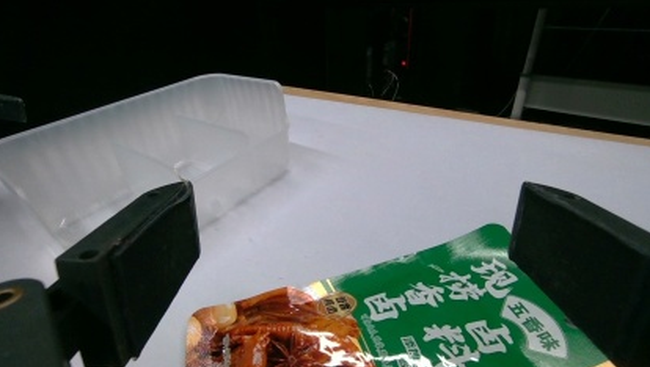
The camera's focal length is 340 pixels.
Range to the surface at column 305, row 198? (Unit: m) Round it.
The surface at column 305, row 198 lies at roughly 0.33 metres from the camera.
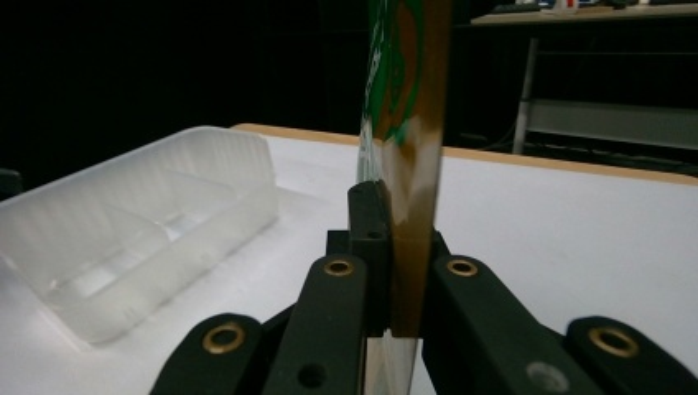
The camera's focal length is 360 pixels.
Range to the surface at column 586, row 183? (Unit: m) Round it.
The surface at column 586, row 183 lies at roughly 0.40 metres from the camera.
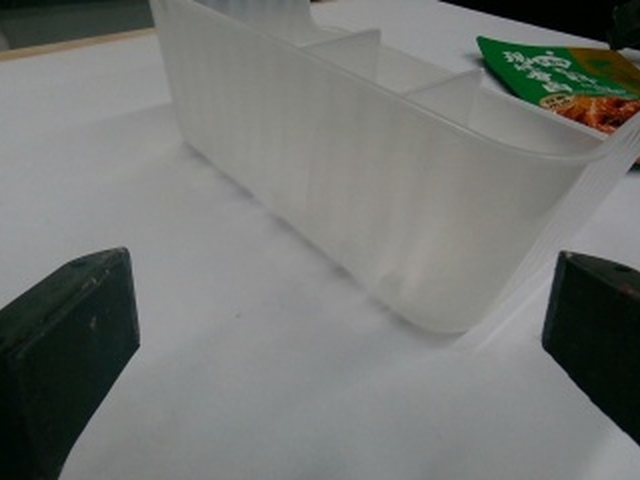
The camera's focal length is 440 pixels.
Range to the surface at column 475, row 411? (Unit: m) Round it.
The surface at column 475, row 411 lies at roughly 0.16 metres from the camera.
